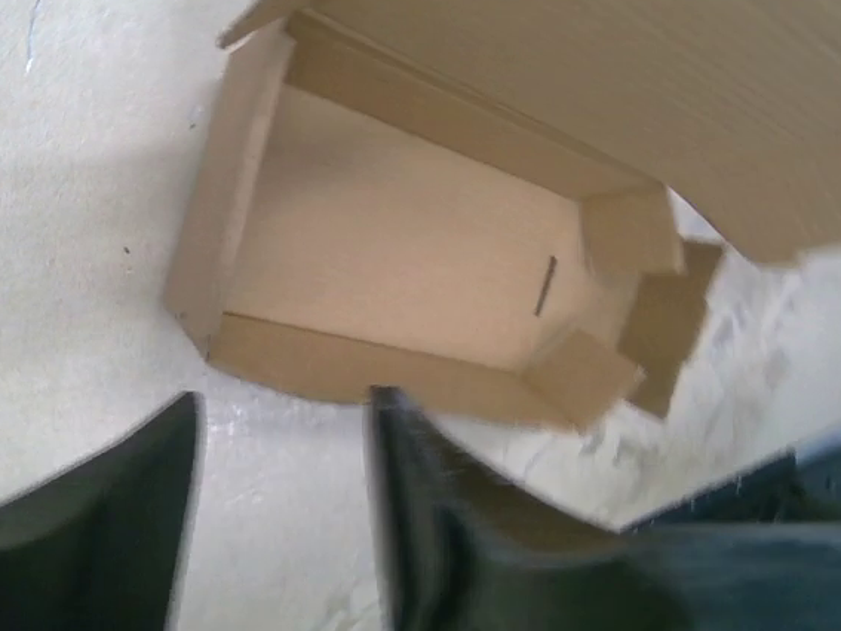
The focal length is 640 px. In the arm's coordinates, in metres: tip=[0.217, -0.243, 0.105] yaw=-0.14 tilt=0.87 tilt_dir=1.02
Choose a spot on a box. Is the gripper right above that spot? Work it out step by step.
Box: pixel (490, 79)
Where the gripper would land: (216, 356)
Offset right in the picture ≈ 0.082 m
Offset up in the picture ≈ 0.089 m
Picture right, in the arm's axes = (cos(yaw), sin(yaw)) = (cos(-0.14), sin(-0.14)) = (0.990, -0.140)
Picture up, in the arm's axes = (-sin(yaw), cos(yaw)) = (0.140, 0.990)
Move = offset right × picture right + offset up × picture up = 0.082 × (0.990, -0.140) + 0.089 × (0.140, 0.990) = (0.094, 0.077) m
Target = tip + move = (0.217, -0.243) + (0.094, 0.077) = (0.311, -0.166) m
Distance to move = √(0.094² + 0.077²) = 0.122 m
Lined up (within 0.02 m)? 0.122 ≥ 0.02, so no
